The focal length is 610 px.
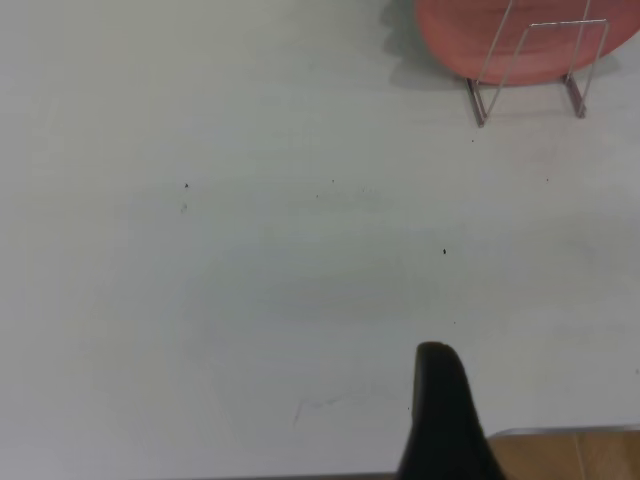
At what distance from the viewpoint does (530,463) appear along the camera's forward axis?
0.40 metres

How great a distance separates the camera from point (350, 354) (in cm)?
44.0

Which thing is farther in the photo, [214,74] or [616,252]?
[214,74]

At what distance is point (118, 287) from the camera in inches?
18.58

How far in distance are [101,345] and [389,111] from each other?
0.992 feet

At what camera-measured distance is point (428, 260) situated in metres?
0.47

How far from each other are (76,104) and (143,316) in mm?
220

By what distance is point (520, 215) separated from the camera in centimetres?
48.4

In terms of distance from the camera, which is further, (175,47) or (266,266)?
(175,47)

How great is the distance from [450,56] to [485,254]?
0.561ft

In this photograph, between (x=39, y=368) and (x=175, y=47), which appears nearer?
(x=39, y=368)

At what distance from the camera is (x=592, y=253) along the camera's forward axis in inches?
18.36

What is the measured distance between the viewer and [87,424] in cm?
42.6

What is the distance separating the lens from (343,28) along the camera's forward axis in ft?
1.91

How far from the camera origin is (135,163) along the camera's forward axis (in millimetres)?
522

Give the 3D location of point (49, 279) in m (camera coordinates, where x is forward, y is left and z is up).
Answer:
(0.477, 0.214, -0.025)

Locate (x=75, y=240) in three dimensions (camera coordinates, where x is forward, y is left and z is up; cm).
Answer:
(49.1, 20.0, 0.5)

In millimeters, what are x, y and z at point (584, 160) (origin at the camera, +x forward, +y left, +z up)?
(503, -210, 71)

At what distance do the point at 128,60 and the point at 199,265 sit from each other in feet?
0.75

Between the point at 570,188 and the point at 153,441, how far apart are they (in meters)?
0.37

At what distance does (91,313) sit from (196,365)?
9.3 centimetres
